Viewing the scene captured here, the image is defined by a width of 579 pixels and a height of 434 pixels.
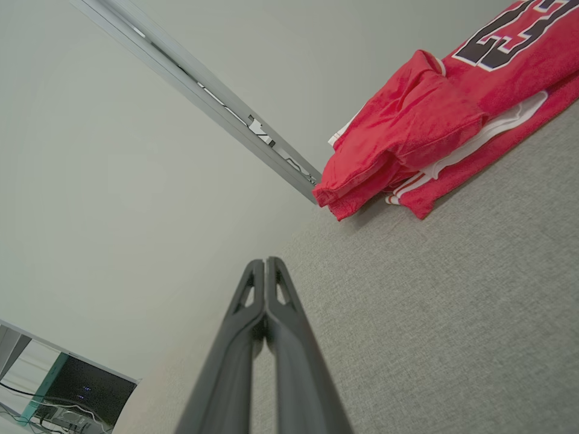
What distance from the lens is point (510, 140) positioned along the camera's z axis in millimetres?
232

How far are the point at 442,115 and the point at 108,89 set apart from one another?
25.67 inches

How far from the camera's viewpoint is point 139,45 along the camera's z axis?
0.586 m

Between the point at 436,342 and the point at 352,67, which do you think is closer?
the point at 436,342

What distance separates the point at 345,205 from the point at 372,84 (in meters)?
0.462

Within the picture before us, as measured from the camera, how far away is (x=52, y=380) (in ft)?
4.381

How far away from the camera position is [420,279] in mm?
215

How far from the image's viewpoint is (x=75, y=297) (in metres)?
0.840

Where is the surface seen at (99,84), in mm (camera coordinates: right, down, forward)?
(-397, -280, 604)

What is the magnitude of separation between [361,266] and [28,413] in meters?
1.877

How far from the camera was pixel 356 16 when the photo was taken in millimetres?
598

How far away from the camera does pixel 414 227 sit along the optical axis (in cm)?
25.5

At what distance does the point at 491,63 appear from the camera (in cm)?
26.3

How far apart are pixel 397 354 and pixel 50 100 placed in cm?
79.3

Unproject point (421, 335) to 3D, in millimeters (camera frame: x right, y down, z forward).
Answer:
(83, 75, 188)

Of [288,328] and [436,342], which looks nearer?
[288,328]

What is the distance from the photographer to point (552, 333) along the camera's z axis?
144 millimetres

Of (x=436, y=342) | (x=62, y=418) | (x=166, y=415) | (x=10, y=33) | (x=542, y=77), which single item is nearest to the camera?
(x=436, y=342)

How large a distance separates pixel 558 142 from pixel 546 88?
1.96 inches

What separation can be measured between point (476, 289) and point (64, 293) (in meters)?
1.048

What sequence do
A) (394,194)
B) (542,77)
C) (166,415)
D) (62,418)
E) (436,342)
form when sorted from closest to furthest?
1. (436,342)
2. (542,77)
3. (394,194)
4. (166,415)
5. (62,418)

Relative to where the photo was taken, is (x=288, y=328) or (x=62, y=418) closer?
(x=288, y=328)

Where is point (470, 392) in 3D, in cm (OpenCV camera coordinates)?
(9.3, 9.0, 15.1)
